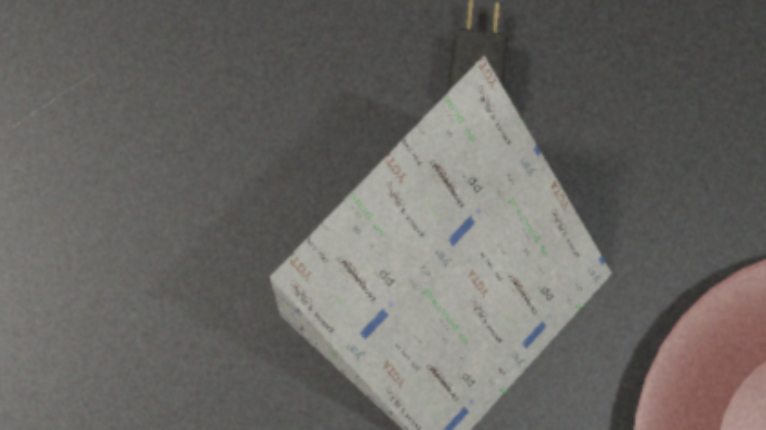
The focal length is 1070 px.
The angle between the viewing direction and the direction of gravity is 14 deg.
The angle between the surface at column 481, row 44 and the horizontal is 0 deg.
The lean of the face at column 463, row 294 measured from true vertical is 46 deg.
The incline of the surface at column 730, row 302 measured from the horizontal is 15 deg.
